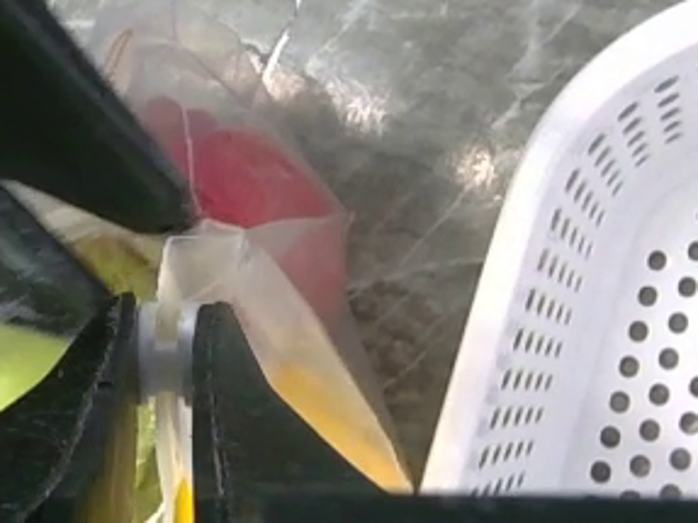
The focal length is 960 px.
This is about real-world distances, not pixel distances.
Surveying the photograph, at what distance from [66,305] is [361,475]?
2.94 inches

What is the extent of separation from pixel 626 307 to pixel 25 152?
0.224 metres

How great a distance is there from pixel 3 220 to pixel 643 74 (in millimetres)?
175

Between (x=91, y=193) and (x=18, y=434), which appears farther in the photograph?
(x=91, y=193)

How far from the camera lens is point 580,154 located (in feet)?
0.875

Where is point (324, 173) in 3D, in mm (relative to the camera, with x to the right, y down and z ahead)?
(-10, -34, 368)

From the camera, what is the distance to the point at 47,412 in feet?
0.311

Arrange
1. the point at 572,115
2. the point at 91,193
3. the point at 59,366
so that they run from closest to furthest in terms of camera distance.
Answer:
1. the point at 59,366
2. the point at 91,193
3. the point at 572,115

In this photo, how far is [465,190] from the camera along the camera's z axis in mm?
352

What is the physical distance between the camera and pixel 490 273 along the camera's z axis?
26.0 cm

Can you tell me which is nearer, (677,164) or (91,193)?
(91,193)

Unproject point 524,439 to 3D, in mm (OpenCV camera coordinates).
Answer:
(53, 55, 312)

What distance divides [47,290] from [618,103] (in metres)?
0.171

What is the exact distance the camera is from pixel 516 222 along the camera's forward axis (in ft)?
0.851

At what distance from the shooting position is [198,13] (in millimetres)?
382

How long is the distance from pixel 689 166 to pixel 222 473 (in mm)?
274

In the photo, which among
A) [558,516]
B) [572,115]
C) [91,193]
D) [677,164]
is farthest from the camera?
[677,164]

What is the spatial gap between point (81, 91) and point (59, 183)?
0.023 m

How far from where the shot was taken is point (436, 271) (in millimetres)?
354

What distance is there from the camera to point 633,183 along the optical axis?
32.0 centimetres

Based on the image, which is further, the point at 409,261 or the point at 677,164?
the point at 409,261

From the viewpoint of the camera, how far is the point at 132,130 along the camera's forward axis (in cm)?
15.7

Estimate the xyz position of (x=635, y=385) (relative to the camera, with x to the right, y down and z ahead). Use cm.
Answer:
(9.1, 4.0, 33.0)
